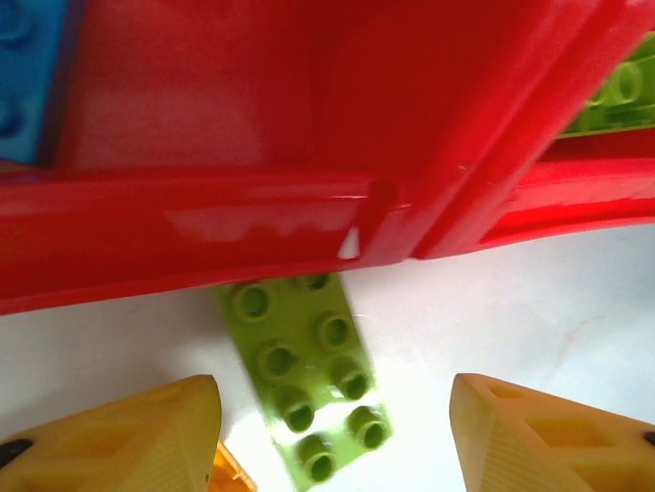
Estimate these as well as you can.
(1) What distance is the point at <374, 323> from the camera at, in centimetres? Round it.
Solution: Close to 13 cm.
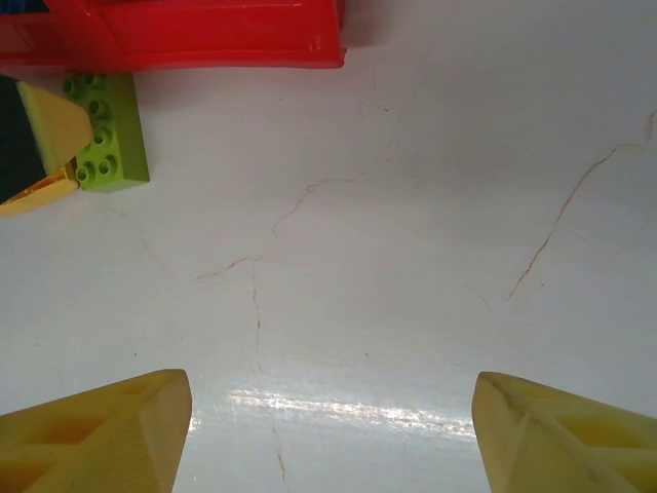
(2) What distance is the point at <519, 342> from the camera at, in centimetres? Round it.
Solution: Close to 17 cm.
